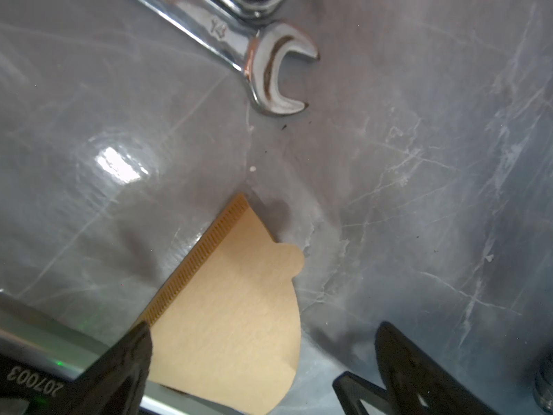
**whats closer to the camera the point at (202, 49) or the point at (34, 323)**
point at (202, 49)

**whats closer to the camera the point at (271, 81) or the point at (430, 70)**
point at (271, 81)

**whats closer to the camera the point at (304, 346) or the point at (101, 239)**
point at (101, 239)

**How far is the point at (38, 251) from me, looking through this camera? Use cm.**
9.2

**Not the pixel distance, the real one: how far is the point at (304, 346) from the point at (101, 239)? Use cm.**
13.2

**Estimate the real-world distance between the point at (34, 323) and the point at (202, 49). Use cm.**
13.8

